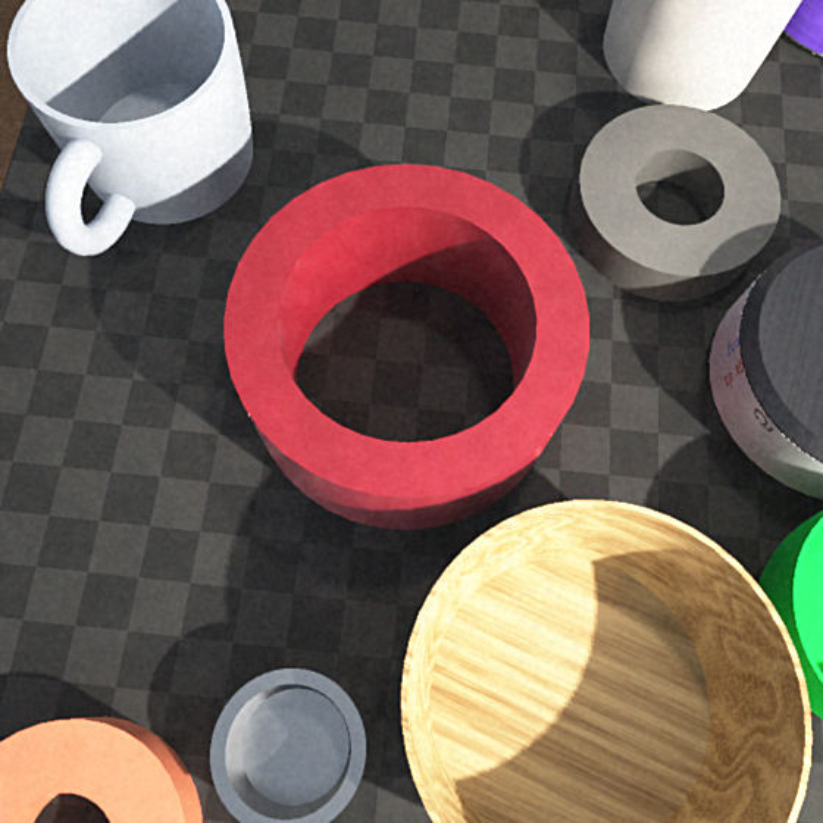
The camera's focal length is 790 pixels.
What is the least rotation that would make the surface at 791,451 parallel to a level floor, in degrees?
89°

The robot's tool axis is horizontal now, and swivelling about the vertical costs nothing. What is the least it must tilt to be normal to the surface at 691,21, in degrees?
1°

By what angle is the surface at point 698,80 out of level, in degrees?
88°

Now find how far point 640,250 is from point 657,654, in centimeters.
13 centimeters

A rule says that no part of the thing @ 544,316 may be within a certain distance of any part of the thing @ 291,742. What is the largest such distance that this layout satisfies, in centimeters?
5 centimeters

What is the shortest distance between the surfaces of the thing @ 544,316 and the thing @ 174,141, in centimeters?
4 centimeters

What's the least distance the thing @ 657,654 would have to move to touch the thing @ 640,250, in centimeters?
9 centimeters

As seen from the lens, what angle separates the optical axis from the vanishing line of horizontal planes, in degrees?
71°

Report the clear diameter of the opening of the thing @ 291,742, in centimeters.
3 centimeters

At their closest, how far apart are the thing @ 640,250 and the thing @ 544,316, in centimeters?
3 centimeters

